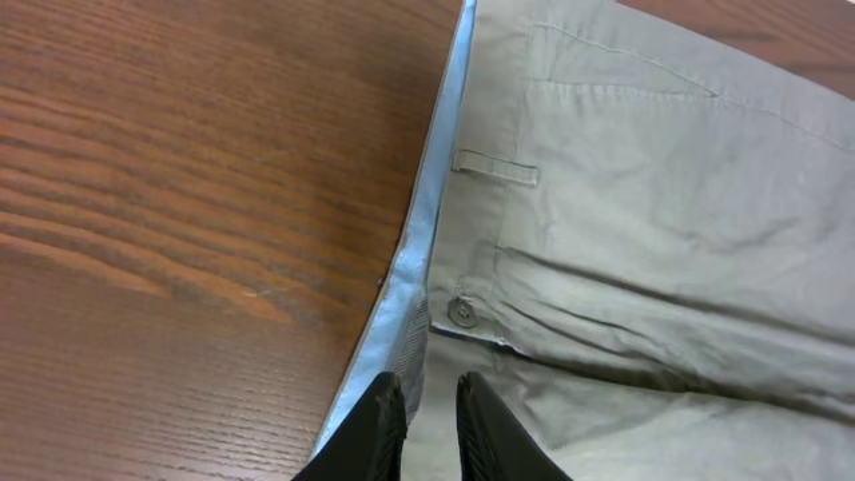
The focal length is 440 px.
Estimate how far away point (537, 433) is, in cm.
23.3
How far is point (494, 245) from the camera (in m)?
0.248
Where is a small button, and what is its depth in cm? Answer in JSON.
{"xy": [461, 313], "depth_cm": 23.6}
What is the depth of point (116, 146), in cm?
21.3
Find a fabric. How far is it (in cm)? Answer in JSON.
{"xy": [643, 258], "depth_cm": 26.9}
